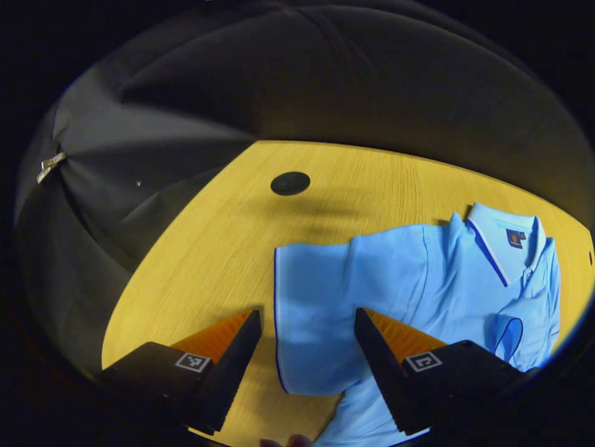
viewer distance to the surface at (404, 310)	13.4 cm.
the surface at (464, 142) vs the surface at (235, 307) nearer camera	The surface at (235, 307).
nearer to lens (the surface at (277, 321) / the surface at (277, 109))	The surface at (277, 321).
